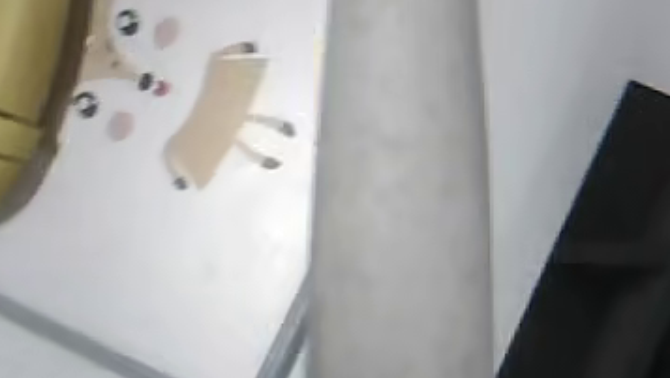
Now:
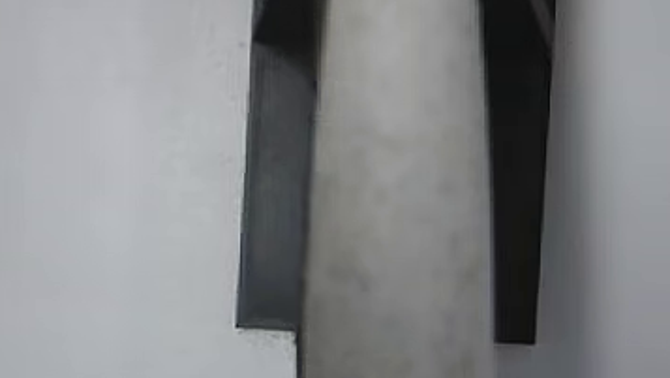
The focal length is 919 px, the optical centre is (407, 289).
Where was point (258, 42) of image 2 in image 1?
[549, 266]
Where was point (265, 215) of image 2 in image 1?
[515, 367]
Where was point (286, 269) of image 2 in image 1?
out of view
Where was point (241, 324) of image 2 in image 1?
out of view
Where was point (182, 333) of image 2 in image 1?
out of view
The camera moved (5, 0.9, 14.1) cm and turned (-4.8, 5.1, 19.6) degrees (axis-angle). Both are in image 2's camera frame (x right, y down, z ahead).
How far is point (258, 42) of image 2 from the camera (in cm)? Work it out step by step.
Same point in image 1: (549, 266)
Lens distortion: small
Without the rotation = (549, 266) rotated by (4.8, -5.1, -19.6) degrees = (440, 158)
Shift in x = 440 − 258 = 182 px
Pixels from centre = 440 − 407 = 33 px
Depth = (focal length × move right − pixels from centre × move ahead) ÷ shift = (919 × 5 − 33 × 14.1) ÷ 182 = (4595 − 465.3) ÷ 182 = 4129.7 ÷ 182 = 22.7 cm
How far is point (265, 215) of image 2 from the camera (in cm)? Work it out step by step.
Same point in image 1: (515, 367)
Lens distortion: small
Without the rotation = (515, 367) rotated by (4.8, -5.1, -19.6) degrees = (441, 264)
Shift in x = 441 − 265 = 176 px
Pixels from centre = 441 − 407 = 34 px
Depth = (focal length × move right − pixels from centre × move ahead) ÷ shift = (919 × 5 − 34 × 14.1) ÷ 176 = (4595 − 479.4) ÷ 176 = 4115.6 ÷ 176 = 23.4 cm
